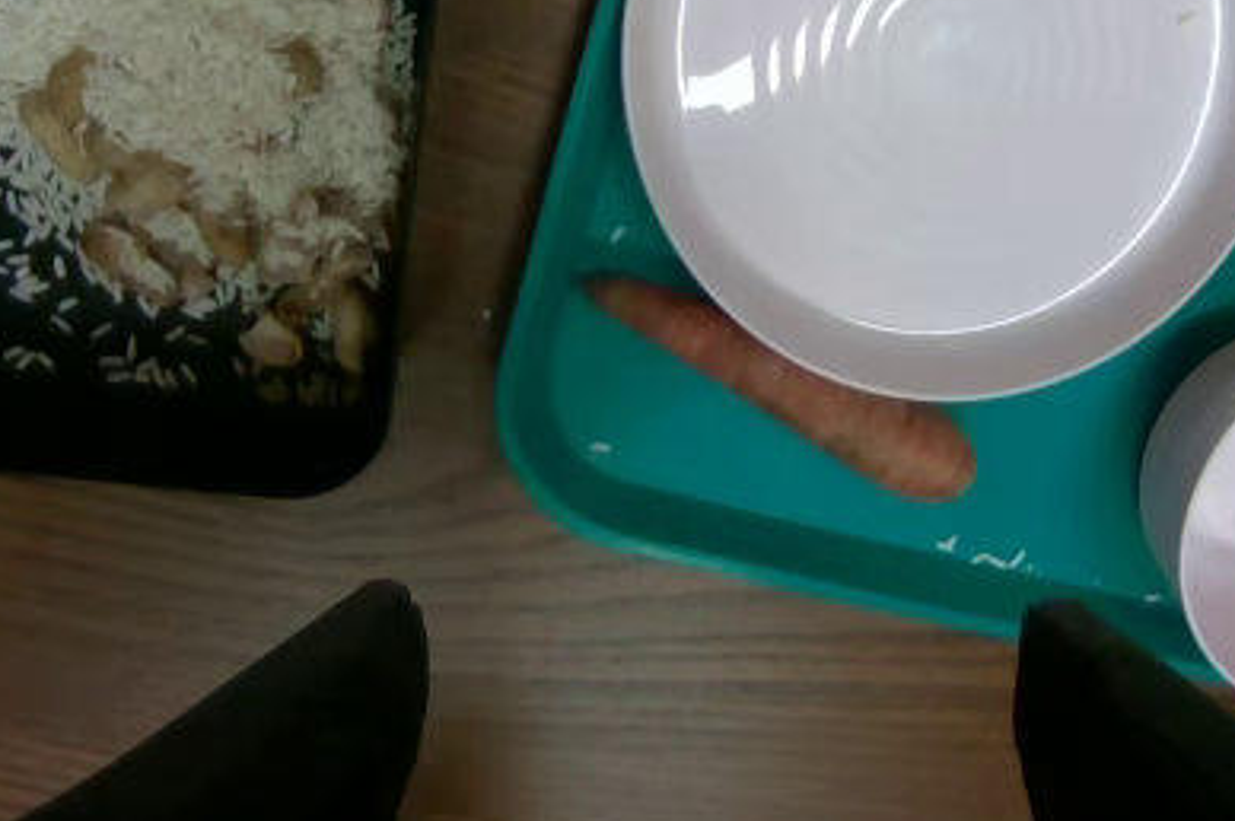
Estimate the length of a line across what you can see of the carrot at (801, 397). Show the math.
True size ≈ 11.8 cm
Edge pixels: (593, 300), (971, 476)
Size in pixels = √((971 − 593)² + (476 − 300)²) = 417 px
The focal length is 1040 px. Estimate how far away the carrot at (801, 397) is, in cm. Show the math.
Depth = focal length × true size / size in pixels = 1040 × 11.8 / 417 = 29.4 cm
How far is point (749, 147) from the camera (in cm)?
28.5
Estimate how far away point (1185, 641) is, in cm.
33.7
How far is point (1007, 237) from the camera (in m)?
0.30
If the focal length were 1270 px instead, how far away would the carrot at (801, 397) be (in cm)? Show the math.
Depth = focal length × true size / size in pixels = 1270 × 11.8 / 417 = 35.9 cm
